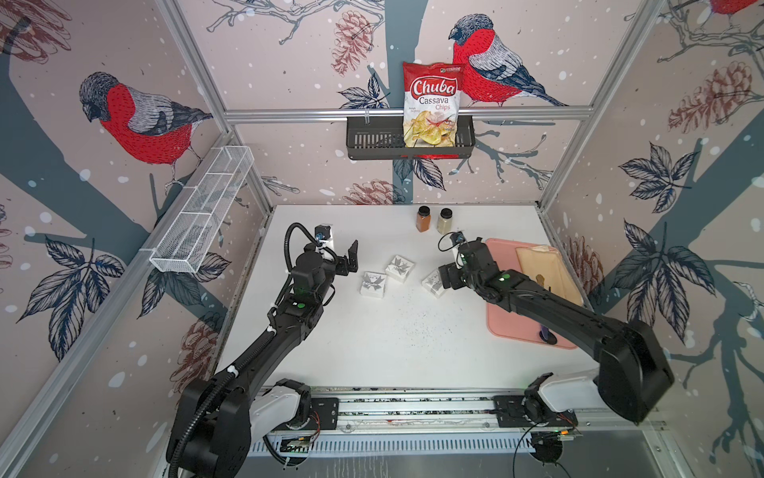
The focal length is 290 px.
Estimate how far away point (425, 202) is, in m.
1.27
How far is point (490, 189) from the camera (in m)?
1.22
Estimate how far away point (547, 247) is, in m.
1.07
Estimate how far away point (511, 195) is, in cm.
123.4
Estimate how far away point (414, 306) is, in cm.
93.8
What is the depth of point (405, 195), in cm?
123.9
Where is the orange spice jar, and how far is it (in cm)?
(423, 218), 107.8 cm
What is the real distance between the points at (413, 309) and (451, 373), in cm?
21.3
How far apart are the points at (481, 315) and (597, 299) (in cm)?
40.2
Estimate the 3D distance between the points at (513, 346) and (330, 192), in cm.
87.9
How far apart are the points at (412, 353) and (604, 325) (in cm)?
52.9
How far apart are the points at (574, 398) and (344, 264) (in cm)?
55.3
